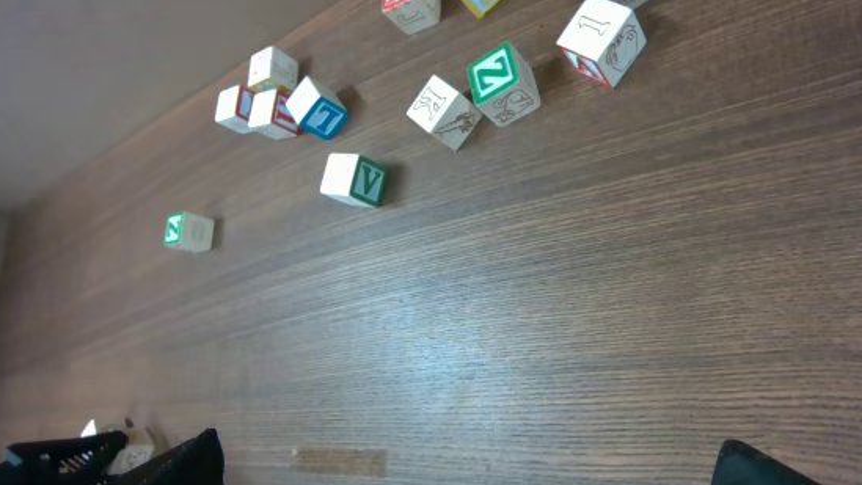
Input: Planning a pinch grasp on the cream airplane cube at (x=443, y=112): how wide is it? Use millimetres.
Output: About 38 millimetres
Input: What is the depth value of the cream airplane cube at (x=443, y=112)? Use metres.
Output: About 0.306 metres
